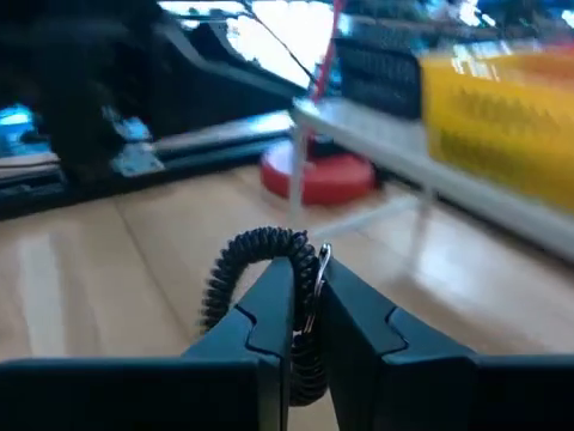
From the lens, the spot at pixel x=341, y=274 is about 9.4 cm away.
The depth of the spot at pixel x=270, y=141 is 60.8 cm.
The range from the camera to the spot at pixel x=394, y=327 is 6.8 cm.
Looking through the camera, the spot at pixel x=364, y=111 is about 32.1 cm away.
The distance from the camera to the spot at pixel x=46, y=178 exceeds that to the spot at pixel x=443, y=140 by 22.8 cm.
